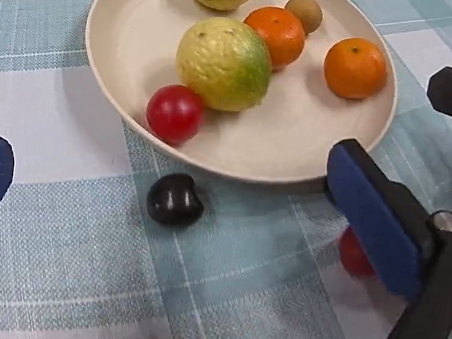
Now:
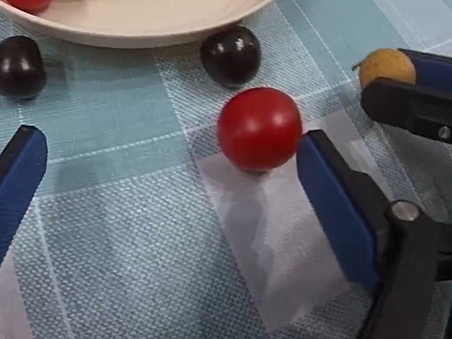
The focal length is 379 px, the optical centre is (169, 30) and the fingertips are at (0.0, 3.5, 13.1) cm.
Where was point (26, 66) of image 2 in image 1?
[188, 202]
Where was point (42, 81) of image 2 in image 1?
[201, 216]
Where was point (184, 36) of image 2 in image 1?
[316, 175]
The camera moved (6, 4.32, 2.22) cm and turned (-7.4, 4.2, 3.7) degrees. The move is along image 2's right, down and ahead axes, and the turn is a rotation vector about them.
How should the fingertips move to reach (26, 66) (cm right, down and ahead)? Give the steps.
In image 1: (188, 202)
Lens distortion: too large to triangulate
Depth by eye ≈ 14.6 cm
Right of the camera ≈ -5.8 cm
Down from the camera ≈ 1.4 cm
Offset = (right, down, depth) − fingertips = (-5.8, 1.4, 14.6) − (0.0, 3.5, 13.1) = (-5.8, -2.1, 1.5) cm
Would the fingertips close on that exact spot? no
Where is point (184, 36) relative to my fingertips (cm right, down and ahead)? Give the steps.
In image 1: (316, 175)
Lens distortion: too large to triangulate
Depth by eye ≈ 15.8 cm
Right of the camera = (x − centre x) × depth / focal length = (184 − 169) × 15.8 / 379 = 0.6 cm
Down from the camera = (y − centre y) × depth / focal length = (36 − 30) × 15.8 / 379 = 0.3 cm
Offset = (right, down, depth) − fingertips = (0.6, 0.3, 15.8) − (0.0, 3.5, 13.1) = (0.6, -3.2, 2.7) cm
Would the fingertips close on that exact spot? no
